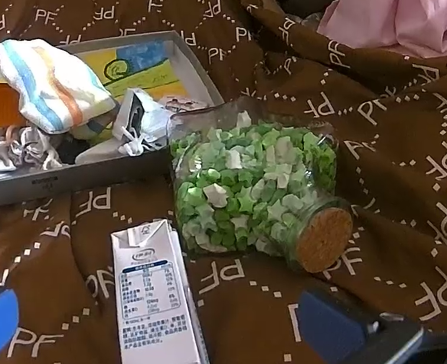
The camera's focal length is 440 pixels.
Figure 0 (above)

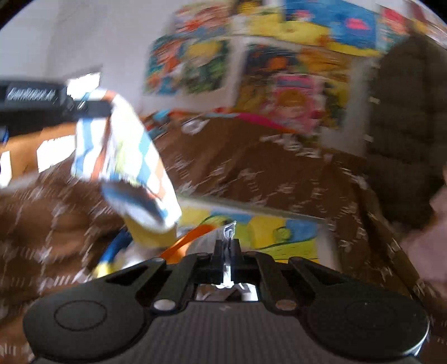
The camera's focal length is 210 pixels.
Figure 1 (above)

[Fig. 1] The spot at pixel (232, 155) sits nineteen inches from the camera.
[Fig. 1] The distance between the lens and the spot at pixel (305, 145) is twenty-two inches.
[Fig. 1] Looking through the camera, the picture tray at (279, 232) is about fifteen inches away.
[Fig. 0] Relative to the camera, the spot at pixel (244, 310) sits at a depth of ten inches.
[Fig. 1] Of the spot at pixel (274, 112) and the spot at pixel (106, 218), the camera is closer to the spot at pixel (106, 218).
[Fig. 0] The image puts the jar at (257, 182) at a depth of twelve inches.
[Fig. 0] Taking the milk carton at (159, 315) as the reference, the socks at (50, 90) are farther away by six inches.
